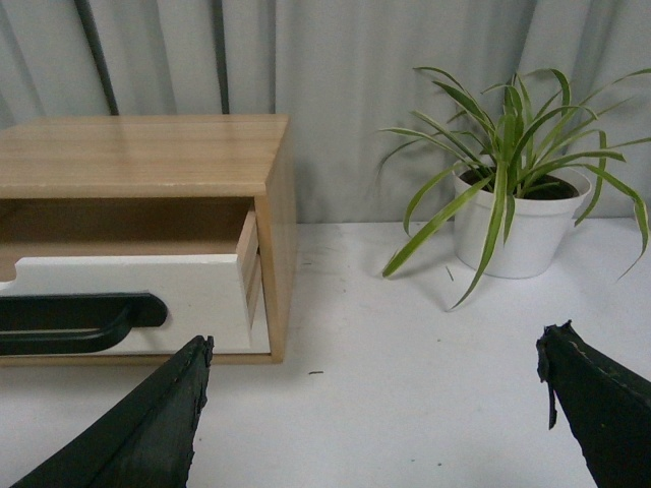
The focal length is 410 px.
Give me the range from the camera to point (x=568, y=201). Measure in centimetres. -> Roughly 49.4 cm.
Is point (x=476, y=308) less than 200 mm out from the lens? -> no
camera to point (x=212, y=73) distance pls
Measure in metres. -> Estimated at 0.561 m.
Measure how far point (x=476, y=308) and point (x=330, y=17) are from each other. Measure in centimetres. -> Just about 42.8 cm.
